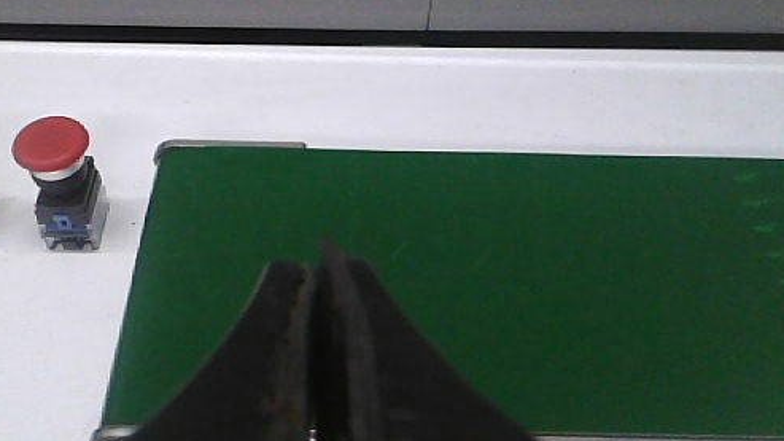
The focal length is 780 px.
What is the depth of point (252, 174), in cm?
39.9
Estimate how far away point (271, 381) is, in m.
0.08
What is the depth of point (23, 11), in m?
0.57
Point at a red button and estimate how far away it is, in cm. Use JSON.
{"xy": [50, 144], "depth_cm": 40.6}
